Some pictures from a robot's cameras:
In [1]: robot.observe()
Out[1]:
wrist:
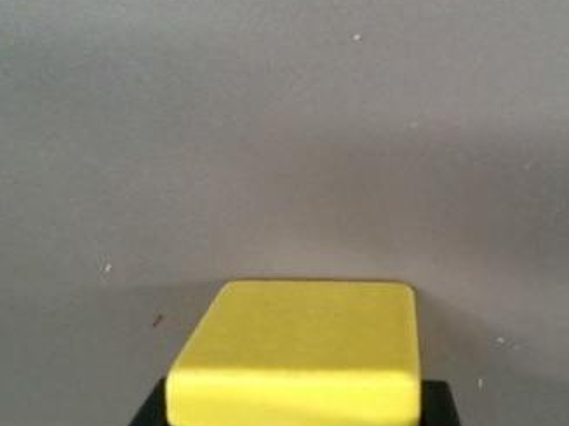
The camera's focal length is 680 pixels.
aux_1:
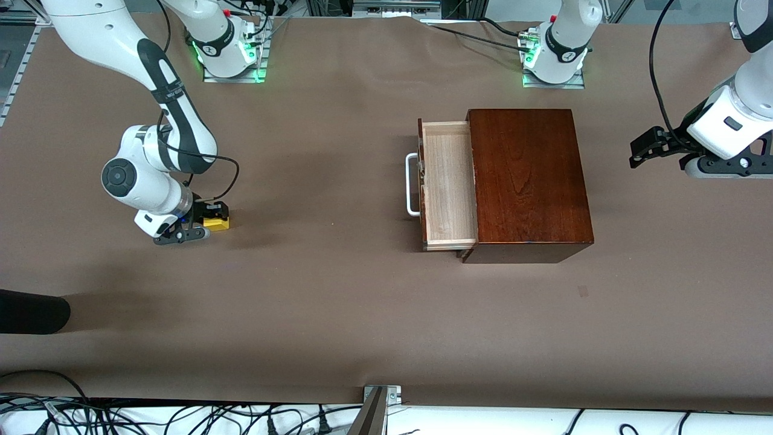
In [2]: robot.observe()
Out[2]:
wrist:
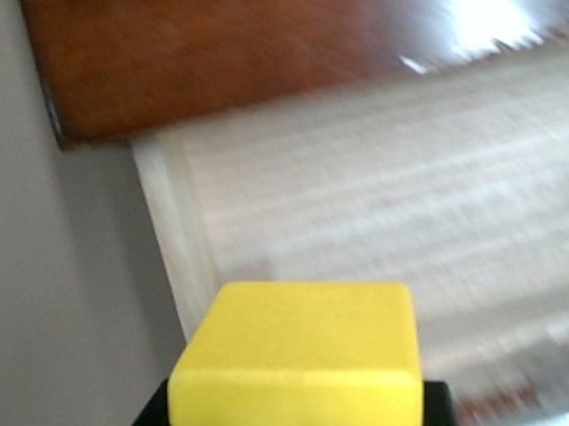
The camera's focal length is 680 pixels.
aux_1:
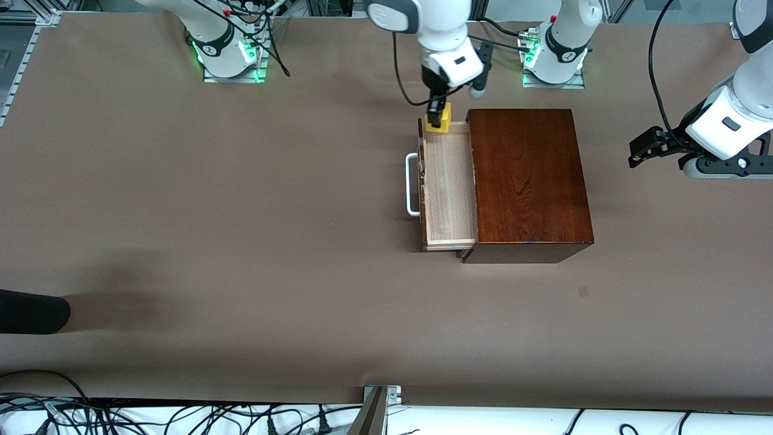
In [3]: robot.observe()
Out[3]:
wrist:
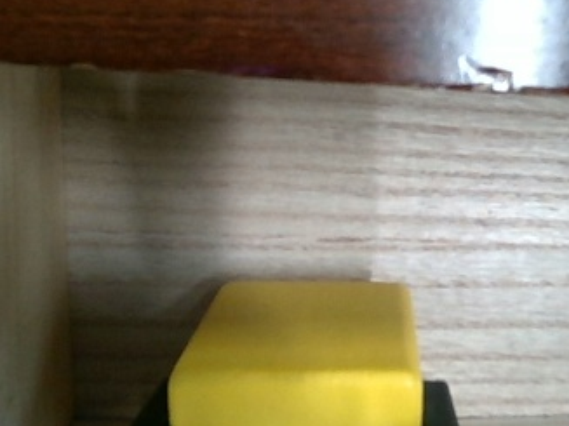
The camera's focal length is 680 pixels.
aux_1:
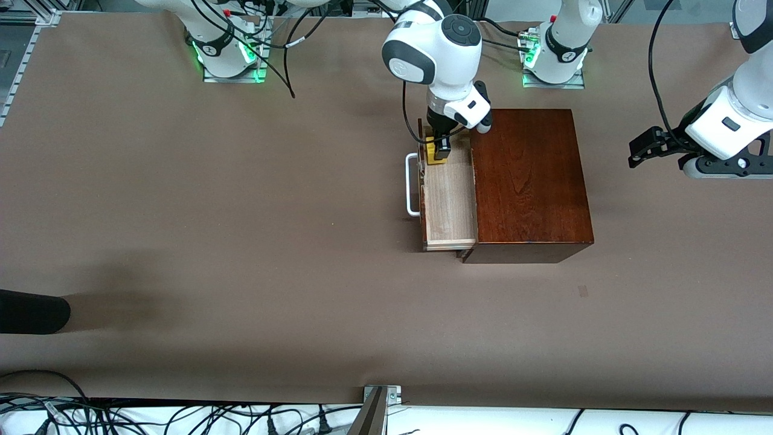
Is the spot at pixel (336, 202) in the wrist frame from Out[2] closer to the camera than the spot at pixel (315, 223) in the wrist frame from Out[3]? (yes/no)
no
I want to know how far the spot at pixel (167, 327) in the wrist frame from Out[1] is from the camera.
around 18.8 centimeters
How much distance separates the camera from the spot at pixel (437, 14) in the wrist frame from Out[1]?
around 15.4 centimeters
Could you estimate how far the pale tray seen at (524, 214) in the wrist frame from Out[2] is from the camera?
around 29.1 centimeters
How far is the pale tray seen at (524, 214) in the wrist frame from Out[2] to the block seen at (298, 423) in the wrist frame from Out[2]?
around 19.2 centimeters
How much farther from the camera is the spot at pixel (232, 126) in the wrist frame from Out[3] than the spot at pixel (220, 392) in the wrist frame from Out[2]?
4.7 centimeters
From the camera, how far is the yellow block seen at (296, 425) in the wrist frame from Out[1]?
around 13.3 centimeters
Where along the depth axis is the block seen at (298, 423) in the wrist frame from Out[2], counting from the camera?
around 13.4 centimeters
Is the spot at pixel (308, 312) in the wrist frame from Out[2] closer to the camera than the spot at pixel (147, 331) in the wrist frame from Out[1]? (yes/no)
yes
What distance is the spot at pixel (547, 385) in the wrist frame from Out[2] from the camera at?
around 23.3 centimeters
